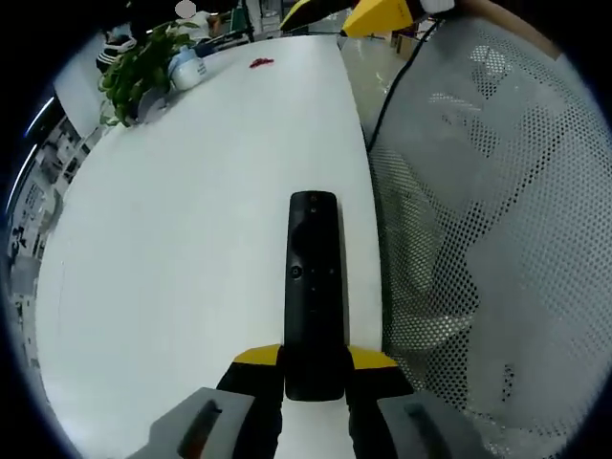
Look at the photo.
If you measured from the camera, would the surface at (248, 365) or the white table near (191, 240) be closer? surface at (248, 365)
How far off is the slim black remote near (314, 287) from whoever took this picture? Report lengths in mm. 126
Where along the depth axis is the surface at (177, 159), counting from the camera? Report lengths in mm. 221
Tell me the distance between the slim black remote near (314, 287) and the white table near (191, 240). Report lengths in mm. 129
Depth reading at the surface at (404, 226)? Report lengths in mm. 170
